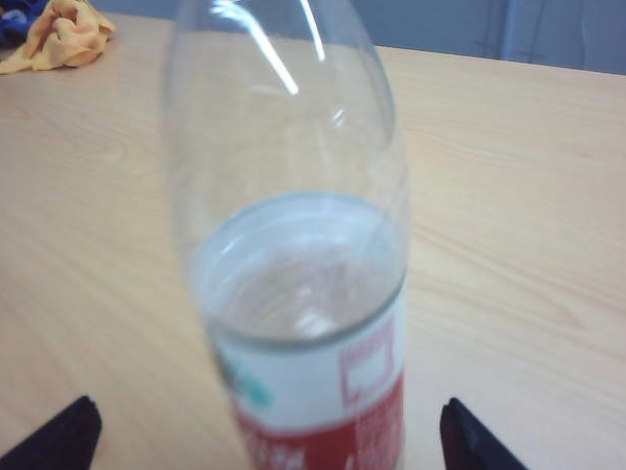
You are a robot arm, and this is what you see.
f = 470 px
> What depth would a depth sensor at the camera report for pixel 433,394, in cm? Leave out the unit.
23.7
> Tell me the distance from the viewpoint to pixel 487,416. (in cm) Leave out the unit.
22.5
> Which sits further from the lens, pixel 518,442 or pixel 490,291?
pixel 490,291
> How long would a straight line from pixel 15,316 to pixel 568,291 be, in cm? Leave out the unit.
35.4
